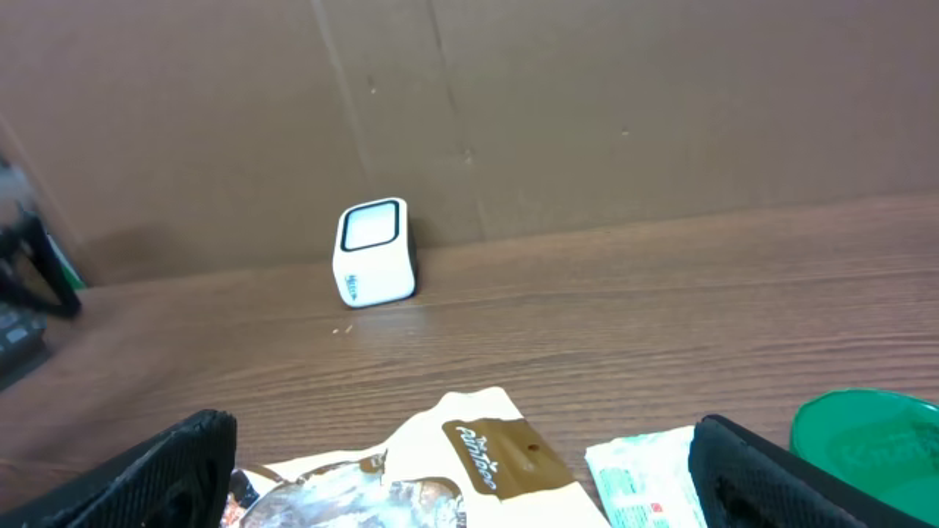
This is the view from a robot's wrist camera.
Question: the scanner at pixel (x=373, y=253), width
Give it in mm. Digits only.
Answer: 95

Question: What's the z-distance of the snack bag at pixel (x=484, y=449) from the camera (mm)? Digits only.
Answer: 297

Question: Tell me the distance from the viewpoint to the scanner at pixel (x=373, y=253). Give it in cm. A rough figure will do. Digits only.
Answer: 54

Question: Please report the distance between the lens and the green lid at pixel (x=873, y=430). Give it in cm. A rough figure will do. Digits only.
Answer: 18

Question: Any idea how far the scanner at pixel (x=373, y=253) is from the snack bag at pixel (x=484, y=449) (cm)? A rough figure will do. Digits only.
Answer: 30

